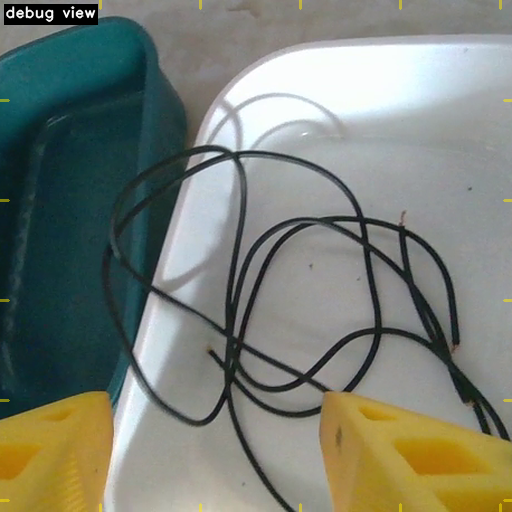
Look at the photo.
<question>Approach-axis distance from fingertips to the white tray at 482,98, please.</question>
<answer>13.1 cm.</answer>
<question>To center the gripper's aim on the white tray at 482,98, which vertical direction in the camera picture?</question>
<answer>Up.</answer>
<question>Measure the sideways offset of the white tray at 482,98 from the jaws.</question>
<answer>Right by 11.8 cm.</answer>
